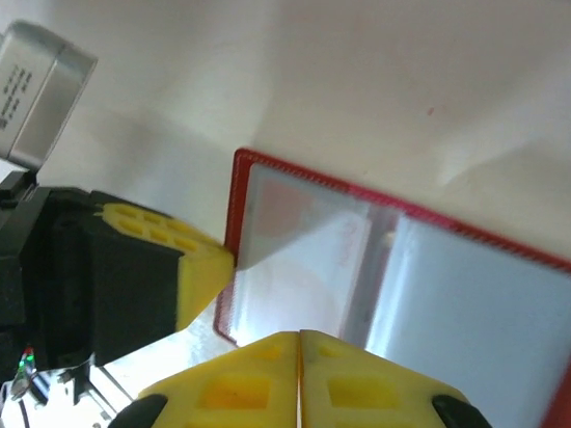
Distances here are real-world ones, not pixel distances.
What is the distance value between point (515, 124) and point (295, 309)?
11.2cm

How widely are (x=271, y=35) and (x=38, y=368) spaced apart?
0.162 m

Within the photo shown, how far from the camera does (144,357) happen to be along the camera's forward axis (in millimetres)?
284

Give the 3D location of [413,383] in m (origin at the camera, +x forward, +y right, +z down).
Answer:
(0.067, 0.021, 0.028)

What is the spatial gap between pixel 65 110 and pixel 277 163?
83 mm

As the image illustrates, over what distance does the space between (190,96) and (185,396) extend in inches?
6.66

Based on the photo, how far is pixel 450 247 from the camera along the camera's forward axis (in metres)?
0.133

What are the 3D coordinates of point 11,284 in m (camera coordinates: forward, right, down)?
(0.122, -0.081, 0.021)

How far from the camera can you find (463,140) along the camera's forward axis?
13.2 cm

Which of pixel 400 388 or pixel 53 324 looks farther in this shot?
pixel 53 324

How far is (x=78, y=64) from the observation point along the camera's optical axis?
0.425 feet

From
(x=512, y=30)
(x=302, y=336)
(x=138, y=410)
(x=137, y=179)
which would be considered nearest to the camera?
(x=138, y=410)

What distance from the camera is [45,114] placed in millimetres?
130

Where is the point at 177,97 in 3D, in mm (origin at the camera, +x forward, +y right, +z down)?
(212, -56, -61)

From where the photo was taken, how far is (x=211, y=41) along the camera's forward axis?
190 mm

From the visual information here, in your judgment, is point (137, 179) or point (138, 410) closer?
point (138, 410)

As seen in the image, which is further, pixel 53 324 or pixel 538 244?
pixel 53 324

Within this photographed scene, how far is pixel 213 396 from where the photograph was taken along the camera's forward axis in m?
0.071

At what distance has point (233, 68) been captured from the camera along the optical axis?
185mm

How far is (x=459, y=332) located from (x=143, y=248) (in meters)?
0.117

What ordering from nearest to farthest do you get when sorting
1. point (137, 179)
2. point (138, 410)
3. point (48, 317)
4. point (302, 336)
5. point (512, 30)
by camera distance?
1. point (138, 410)
2. point (302, 336)
3. point (512, 30)
4. point (48, 317)
5. point (137, 179)

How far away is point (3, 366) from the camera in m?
0.128

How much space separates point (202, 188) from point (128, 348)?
0.278 feet
